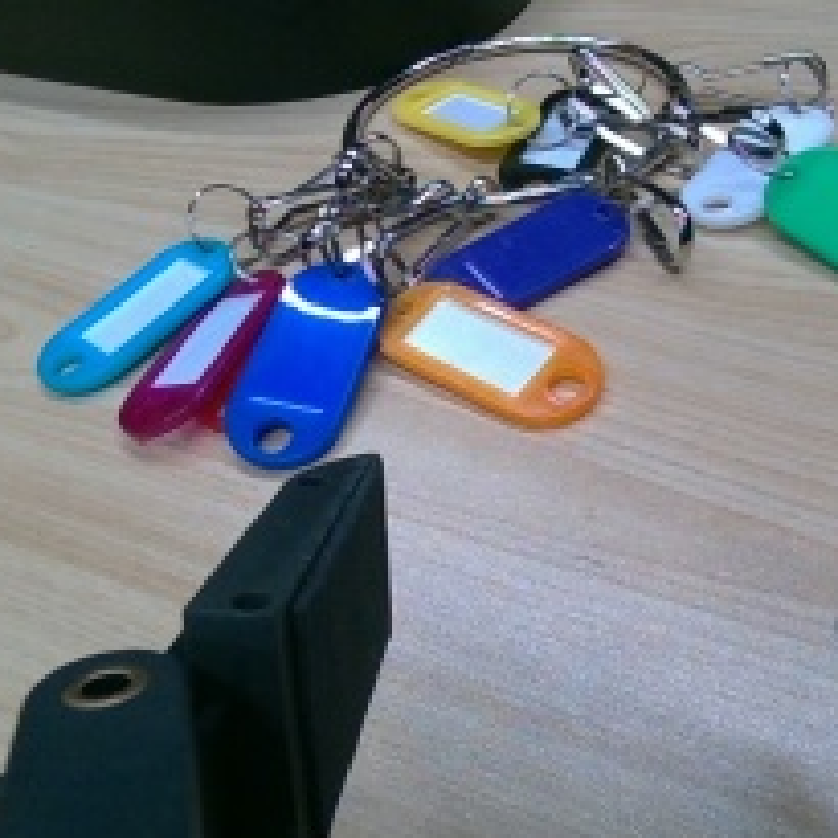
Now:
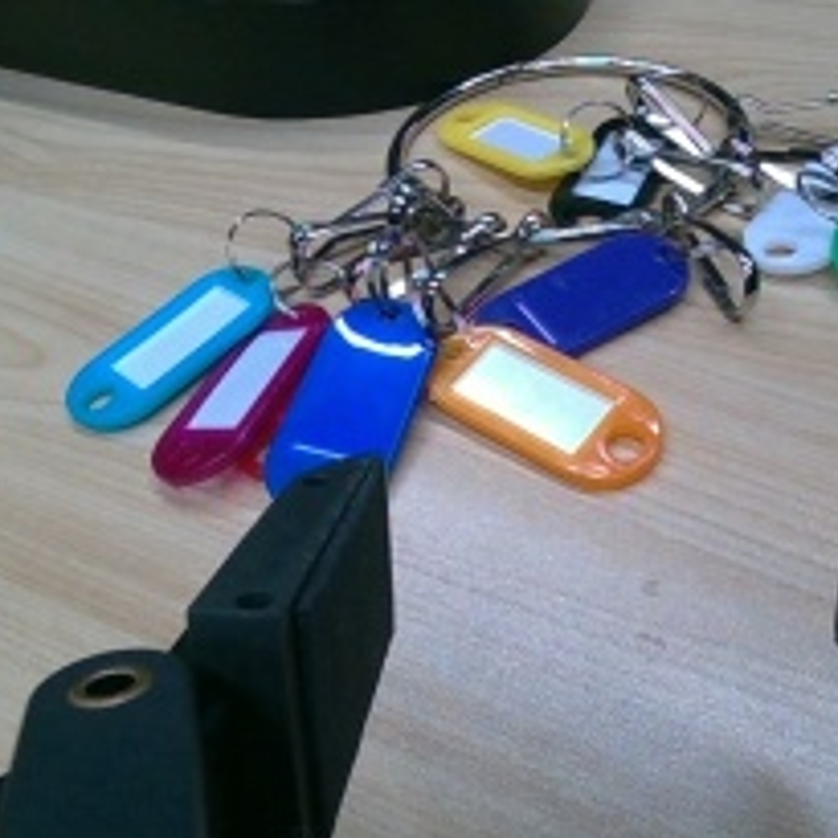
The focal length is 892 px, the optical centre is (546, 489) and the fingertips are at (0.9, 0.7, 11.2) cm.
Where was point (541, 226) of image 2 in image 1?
[488, 190]
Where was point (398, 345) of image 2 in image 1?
[354, 311]
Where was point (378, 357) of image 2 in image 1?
[332, 320]
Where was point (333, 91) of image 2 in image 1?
[289, 77]
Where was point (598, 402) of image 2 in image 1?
[541, 348]
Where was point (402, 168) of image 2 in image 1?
[356, 142]
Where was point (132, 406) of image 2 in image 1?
[100, 371]
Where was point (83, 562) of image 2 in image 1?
[53, 512]
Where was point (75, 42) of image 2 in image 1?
[40, 38]
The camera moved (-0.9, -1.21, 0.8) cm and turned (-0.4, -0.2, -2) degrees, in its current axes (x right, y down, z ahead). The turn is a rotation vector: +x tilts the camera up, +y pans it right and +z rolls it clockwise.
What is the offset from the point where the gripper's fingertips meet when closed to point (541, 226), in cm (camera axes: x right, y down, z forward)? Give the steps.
In image 1: (488, 190)
Lens distortion: small
Corrected for the turn = (488, 190) rotated by (0.4, 0.2, 2) degrees = (502, 181)
Shift in y = 181 - 226 = -45 px
Pixels from centre = 181 - 489 = -308 px
Depth = (focal length * move down - pixels from centre * move ahead) / shift = (892 * (-1.21) - (-308) * 0.8) / (-45) = (-1079.32 - (-246.4)) / (-45) = -832.92 / (-45) = 18.5 cm
Right of the camera = (x - centre x) * depth / focal length = (541 - 546) * 18.5 / 892 = -0.1 cm
Down from the camera = (y - centre y) * depth / focal length = (226 - 489) * 18.5 / 892 = -5.5 cm
Offset = (right, down, depth) - fingertips = (-0.1, -5.5, 18.5) - (0.9, 0.7, 11.2) = (-1.0, -6.2, 7.3) cm
Between the fingers? no
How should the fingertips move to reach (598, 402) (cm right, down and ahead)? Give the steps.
In image 1: (541, 348)
Lens distortion: small
Corrected for the turn = (541, 348) rotated by (0.4, 0.2, 2) degrees = (549, 342)
Shift in y = 342 - 402 = -60 px
Pixels from centre = 342 - 489 = -147 px
Depth = (focal length * move down - pixels from centre * move ahead) / shift = (892 * (-1.21) - (-147) * 0.8) / (-60) = (-1079.32 - (-117.6)) / (-60) = -961.72 / (-60) = 16.0 cm
Right of the camera = (x - centre x) * depth / focal length = (598 - 546) * 16.0 / 892 = 0.9 cm
Down from the camera = (y - centre y) * depth / focal length = (402 - 489) * 16.0 / 892 = -1.6 cm
Offset = (right, down, depth) - fingertips = (0.9, -1.6, 16.0) - (0.9, 0.7, 11.2) = (0.0, -2.3, 4.8) cm
Between the fingers? no
